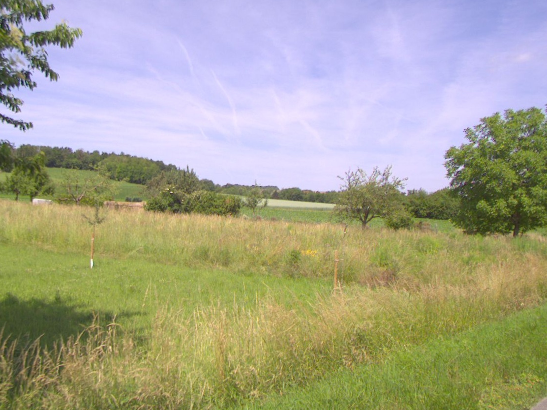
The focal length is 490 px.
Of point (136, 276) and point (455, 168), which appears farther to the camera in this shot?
point (455, 168)

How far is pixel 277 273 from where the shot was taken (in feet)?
54.2

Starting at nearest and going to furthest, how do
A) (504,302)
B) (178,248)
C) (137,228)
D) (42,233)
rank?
(504,302) → (178,248) → (42,233) → (137,228)

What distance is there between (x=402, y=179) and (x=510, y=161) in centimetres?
707

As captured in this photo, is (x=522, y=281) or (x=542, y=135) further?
(x=542, y=135)

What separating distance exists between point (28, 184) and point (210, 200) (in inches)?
891

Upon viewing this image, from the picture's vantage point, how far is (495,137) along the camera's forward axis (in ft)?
118

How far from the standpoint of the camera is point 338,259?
14195 mm

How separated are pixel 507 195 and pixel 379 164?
923 centimetres

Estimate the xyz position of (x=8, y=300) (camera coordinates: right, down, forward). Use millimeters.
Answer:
(-6093, 2103, 10340)

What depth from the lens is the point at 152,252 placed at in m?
18.6

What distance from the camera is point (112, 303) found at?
1082cm

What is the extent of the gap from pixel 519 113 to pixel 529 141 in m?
2.43

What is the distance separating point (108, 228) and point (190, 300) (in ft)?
41.9

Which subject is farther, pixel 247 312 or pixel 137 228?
pixel 137 228

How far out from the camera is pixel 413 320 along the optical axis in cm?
871

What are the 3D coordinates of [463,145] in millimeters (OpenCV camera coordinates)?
(12790, -3888, 36893)

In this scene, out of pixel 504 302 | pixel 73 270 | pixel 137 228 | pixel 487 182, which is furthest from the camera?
pixel 487 182

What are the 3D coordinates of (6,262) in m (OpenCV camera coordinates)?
(-9.38, 1.93, 15.84)

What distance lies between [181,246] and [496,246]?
12845 mm

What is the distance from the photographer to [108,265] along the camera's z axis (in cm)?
1624

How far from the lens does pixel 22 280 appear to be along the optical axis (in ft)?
41.6

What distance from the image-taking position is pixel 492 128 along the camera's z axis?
117 feet
